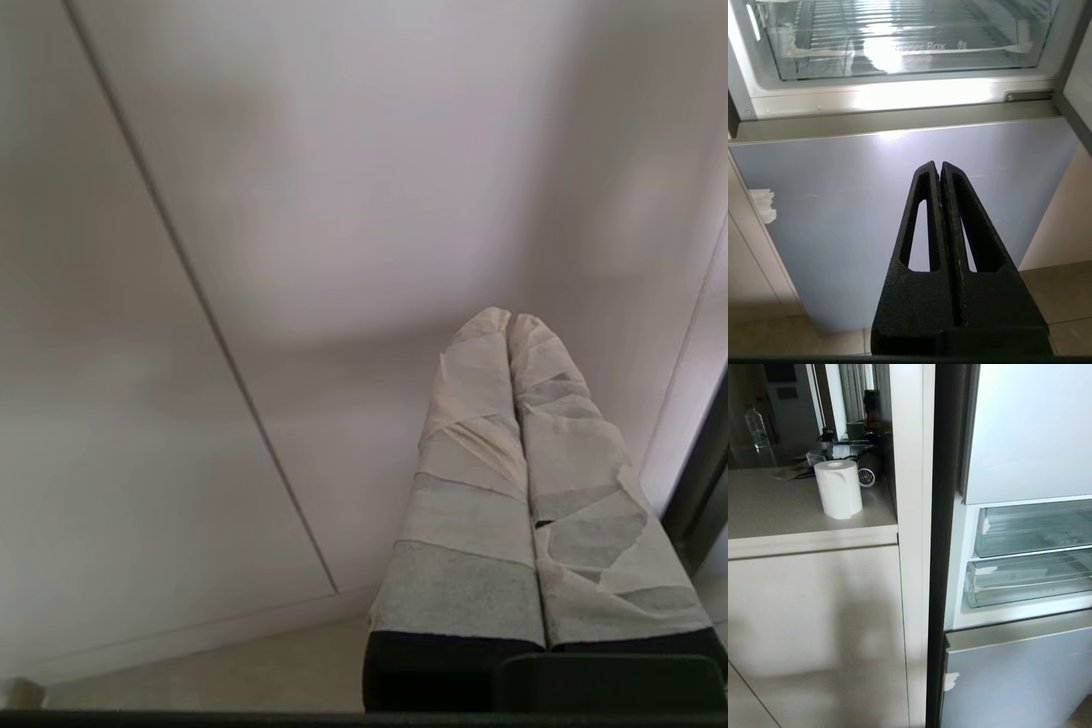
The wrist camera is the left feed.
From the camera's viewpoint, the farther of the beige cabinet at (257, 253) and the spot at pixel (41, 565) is the spot at pixel (41, 565).
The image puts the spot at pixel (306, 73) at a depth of 424 mm.
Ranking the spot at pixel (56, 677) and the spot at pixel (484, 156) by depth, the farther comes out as the spot at pixel (56, 677).
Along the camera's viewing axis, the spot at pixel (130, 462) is 700 mm out.
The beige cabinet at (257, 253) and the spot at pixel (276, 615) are 726 mm apart.
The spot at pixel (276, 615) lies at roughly 1064 mm from the camera.
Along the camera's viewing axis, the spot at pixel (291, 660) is 1100 mm out.
